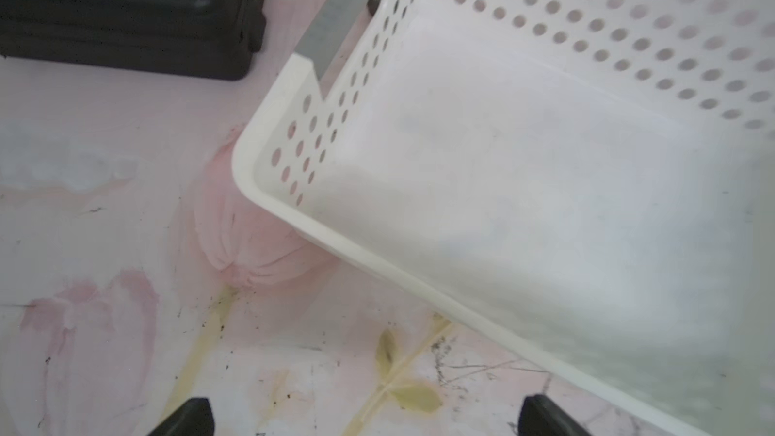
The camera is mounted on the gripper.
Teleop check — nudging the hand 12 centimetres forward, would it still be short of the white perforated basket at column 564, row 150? Yep.
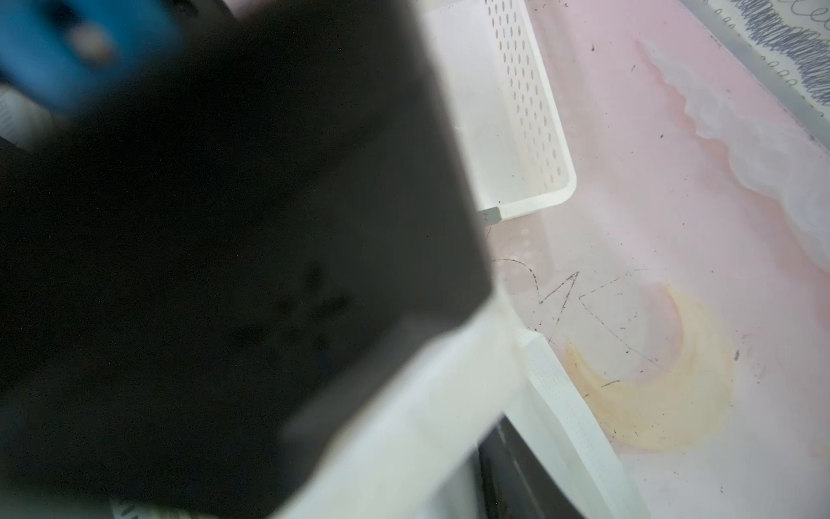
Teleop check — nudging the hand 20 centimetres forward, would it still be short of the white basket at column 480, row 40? Yep.
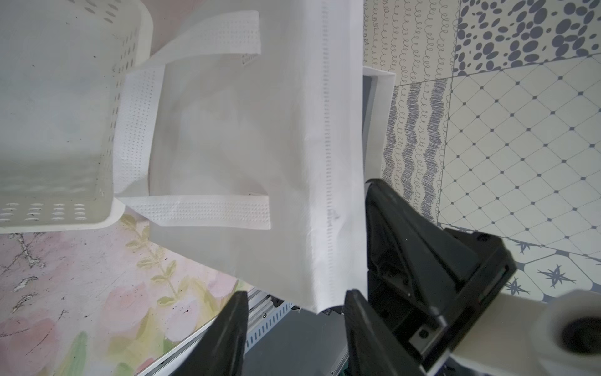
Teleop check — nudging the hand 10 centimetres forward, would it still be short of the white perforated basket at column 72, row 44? Yep.
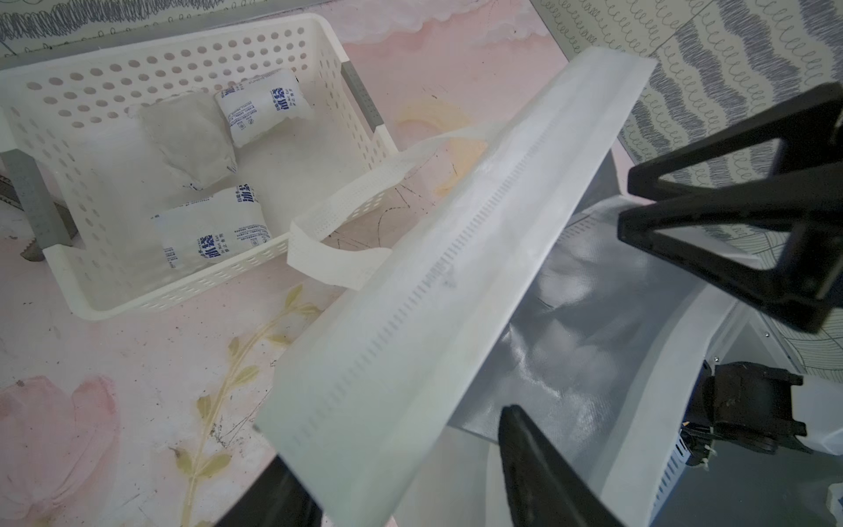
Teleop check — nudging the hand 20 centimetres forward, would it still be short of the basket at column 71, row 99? Yep.
